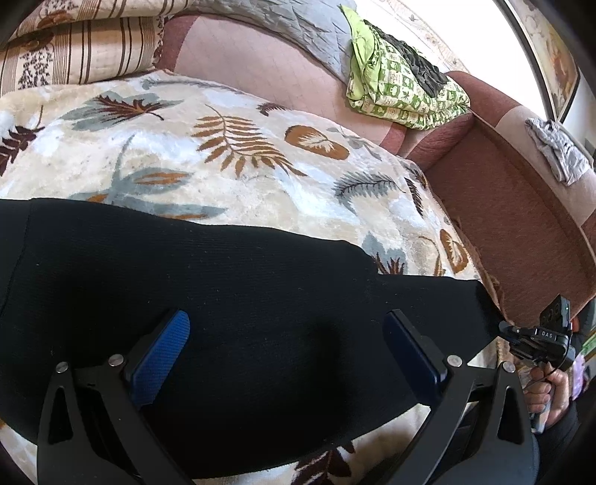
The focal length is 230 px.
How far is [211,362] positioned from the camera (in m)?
0.097

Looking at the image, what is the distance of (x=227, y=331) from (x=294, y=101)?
22.62 inches

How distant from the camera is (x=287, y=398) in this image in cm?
10.0

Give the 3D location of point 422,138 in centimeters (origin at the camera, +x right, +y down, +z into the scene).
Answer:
(46.2, -35.9, 62.0)

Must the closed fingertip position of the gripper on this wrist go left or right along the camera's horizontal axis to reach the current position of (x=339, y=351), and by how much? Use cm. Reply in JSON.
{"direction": "right", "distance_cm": 3.2}

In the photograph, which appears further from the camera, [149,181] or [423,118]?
[423,118]

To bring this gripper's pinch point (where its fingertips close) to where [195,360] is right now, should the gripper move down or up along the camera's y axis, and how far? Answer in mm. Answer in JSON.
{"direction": "down", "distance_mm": 22}

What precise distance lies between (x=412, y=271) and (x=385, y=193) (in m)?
0.153

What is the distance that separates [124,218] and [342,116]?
60.7 centimetres

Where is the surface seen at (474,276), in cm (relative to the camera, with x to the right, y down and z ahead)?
(42.1, 7.3, 38.0)

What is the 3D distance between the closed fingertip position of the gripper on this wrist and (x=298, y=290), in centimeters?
1.2

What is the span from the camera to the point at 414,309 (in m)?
0.188

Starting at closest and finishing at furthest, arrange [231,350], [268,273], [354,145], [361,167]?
[231,350]
[268,273]
[361,167]
[354,145]

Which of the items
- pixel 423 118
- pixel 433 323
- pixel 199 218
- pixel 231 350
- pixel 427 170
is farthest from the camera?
pixel 427 170

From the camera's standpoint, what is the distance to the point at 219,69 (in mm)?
418

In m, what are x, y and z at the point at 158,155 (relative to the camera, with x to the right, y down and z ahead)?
(-0.113, -0.079, 0.170)

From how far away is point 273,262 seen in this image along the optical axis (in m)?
0.143

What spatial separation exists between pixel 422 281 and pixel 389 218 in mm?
127

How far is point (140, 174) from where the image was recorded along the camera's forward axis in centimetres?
14.8

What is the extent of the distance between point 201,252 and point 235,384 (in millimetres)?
72

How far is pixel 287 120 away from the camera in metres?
0.390

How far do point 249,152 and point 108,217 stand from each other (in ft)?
0.592

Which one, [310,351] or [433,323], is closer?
[310,351]

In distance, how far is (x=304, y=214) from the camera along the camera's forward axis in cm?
22.4

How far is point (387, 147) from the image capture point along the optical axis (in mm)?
640

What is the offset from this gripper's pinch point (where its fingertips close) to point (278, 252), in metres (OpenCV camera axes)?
(-0.005, -0.029, 0.020)

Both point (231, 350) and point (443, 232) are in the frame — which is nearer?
point (231, 350)
